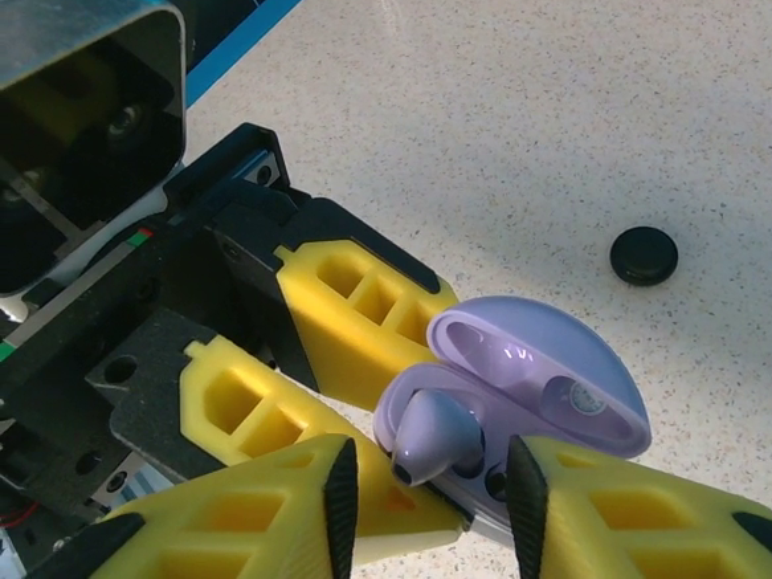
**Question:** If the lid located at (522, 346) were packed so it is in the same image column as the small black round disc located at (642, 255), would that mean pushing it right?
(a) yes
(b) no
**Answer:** a

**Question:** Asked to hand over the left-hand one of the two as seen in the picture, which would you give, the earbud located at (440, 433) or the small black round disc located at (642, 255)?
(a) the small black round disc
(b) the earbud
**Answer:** b

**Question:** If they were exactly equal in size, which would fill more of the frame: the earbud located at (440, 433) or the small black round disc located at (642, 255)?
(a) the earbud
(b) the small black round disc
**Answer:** a

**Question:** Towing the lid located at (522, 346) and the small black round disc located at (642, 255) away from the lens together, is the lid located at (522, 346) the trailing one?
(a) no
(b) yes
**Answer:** b

